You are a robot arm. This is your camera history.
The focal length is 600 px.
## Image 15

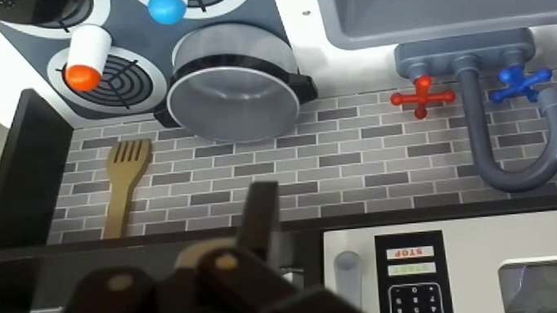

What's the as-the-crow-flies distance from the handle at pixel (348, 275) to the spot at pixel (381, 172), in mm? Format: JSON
{"value_mm": 209}
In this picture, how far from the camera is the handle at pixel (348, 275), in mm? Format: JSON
{"value_mm": 389}
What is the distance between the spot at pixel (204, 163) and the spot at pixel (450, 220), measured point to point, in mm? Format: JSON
{"value_mm": 304}
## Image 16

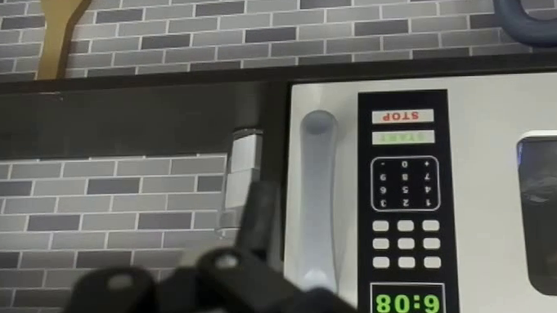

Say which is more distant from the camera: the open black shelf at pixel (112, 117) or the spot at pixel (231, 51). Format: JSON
{"value": "spot at pixel (231, 51)"}
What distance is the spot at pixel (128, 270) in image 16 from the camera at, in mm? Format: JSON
{"value_mm": 113}
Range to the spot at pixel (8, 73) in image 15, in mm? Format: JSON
{"value_mm": 634}
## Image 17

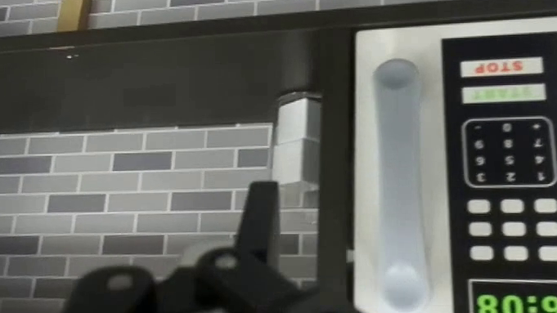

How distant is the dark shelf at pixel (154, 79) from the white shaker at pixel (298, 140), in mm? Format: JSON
{"value_mm": 85}
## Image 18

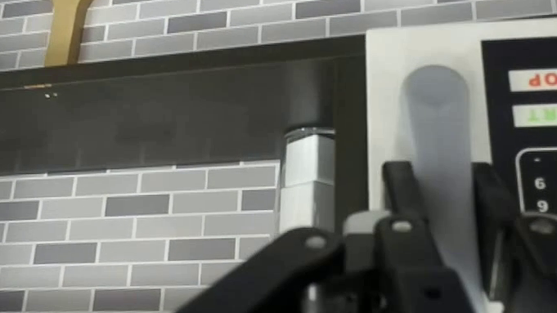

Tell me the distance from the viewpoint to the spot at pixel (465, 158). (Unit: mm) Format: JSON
{"value_mm": 160}
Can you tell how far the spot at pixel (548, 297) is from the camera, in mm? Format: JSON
{"value_mm": 105}
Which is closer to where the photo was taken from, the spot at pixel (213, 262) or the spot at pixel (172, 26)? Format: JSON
{"value": "spot at pixel (213, 262)"}
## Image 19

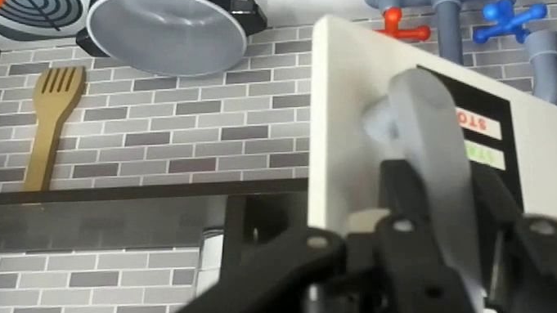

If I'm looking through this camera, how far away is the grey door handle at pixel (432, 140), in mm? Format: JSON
{"value_mm": 158}
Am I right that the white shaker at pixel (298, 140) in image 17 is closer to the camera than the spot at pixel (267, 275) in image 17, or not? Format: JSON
{"value": false}
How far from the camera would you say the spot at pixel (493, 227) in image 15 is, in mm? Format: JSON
{"value_mm": 403}
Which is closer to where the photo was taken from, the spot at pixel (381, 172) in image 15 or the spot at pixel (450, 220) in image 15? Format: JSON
{"value": "spot at pixel (450, 220) in image 15"}
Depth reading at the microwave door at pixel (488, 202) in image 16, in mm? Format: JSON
{"value_mm": 289}
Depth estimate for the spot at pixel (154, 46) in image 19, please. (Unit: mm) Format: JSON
{"value_mm": 530}
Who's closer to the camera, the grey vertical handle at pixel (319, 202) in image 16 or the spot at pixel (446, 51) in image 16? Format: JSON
{"value": "grey vertical handle at pixel (319, 202) in image 16"}
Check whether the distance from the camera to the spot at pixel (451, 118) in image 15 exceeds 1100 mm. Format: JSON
{"value": false}
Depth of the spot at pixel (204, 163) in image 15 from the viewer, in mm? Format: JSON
{"value_mm": 642}
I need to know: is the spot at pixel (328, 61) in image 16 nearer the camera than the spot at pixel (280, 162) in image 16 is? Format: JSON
{"value": false}
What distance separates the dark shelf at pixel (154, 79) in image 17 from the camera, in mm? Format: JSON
{"value_mm": 332}
